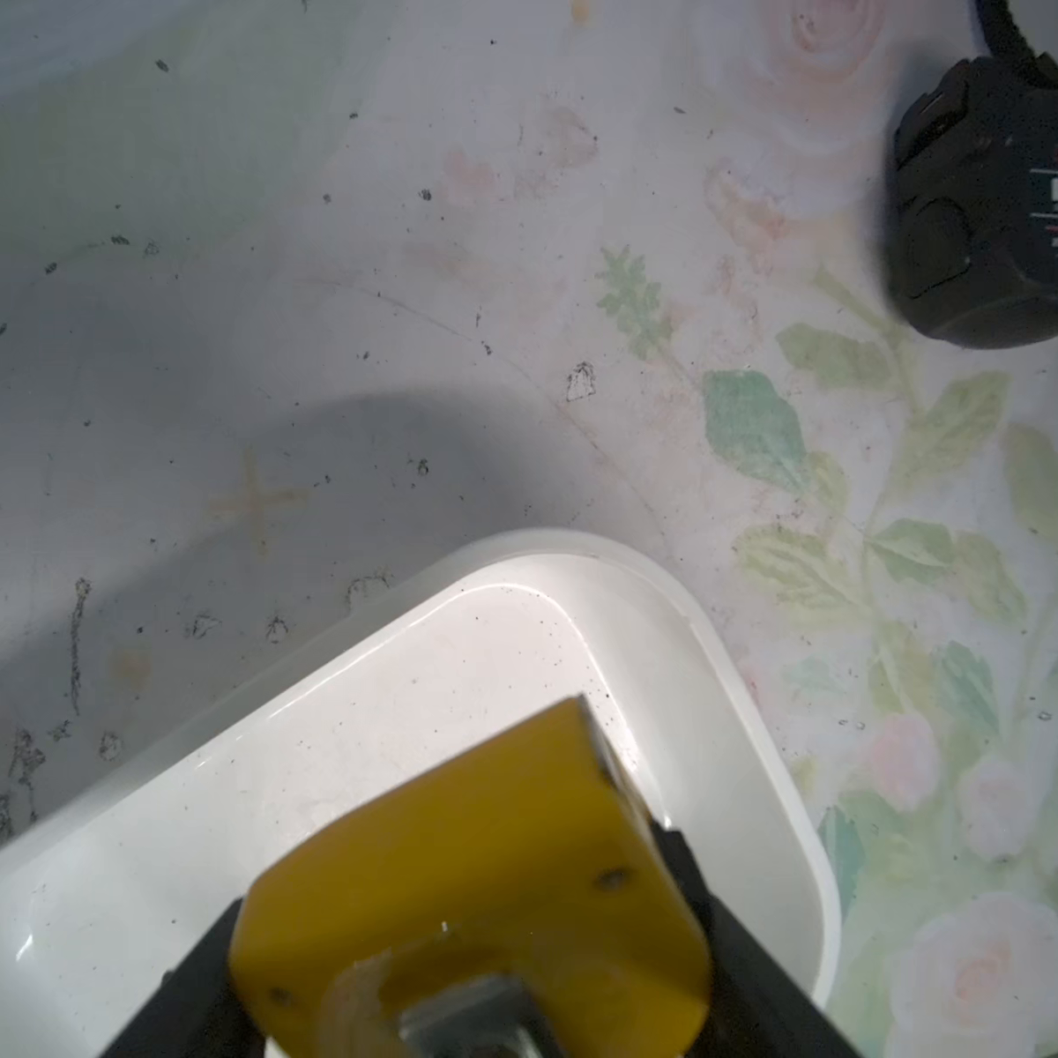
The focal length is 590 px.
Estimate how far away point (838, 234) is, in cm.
20.8
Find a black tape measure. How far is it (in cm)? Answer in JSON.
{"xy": [1028, 182], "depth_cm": 17.2}
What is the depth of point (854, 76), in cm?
20.3
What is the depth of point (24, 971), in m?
0.192
